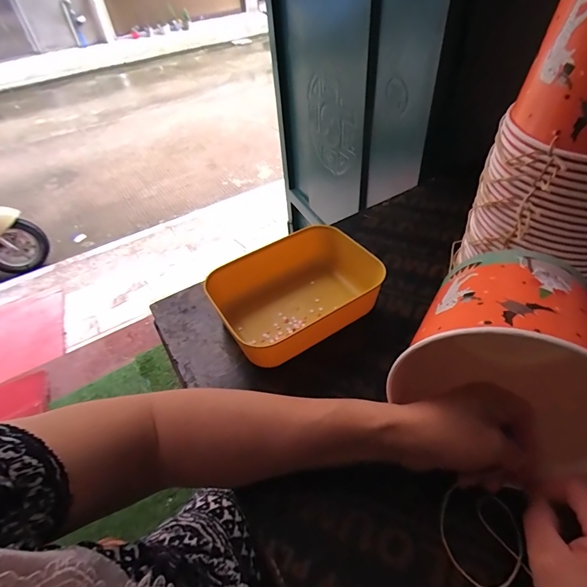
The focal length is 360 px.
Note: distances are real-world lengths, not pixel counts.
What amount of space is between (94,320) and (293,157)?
137.0 cm

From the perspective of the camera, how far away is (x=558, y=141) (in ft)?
1.003

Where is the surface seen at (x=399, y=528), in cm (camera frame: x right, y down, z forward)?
(8.4, 18.7, 28.8)

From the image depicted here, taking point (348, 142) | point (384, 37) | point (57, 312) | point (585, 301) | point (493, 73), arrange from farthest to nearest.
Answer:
1. point (57, 312)
2. point (348, 142)
3. point (384, 37)
4. point (493, 73)
5. point (585, 301)

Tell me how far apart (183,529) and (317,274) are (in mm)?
400

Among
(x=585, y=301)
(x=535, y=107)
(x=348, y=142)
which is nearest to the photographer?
(x=585, y=301)

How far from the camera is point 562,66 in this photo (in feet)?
0.955

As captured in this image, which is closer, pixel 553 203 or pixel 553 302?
pixel 553 302

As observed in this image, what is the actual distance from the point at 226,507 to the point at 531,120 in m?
0.619

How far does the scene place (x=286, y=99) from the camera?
1.176 metres

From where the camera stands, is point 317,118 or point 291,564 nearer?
point 291,564

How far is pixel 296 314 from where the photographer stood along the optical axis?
45.5cm

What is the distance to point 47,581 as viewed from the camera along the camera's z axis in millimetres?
180

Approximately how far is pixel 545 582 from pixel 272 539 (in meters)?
0.187

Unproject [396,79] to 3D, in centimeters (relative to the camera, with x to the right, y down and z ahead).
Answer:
(19.9, -41.6, 70.5)

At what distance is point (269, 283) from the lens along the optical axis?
48.1 cm

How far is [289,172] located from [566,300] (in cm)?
118.1

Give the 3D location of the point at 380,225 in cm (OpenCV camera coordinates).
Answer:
(13.7, -10.8, 57.1)

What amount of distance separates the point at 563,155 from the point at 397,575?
1.180ft

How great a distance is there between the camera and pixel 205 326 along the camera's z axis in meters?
0.452

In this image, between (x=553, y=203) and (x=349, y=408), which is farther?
(x=553, y=203)

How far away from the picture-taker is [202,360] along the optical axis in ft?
1.368

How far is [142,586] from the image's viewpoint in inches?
9.28
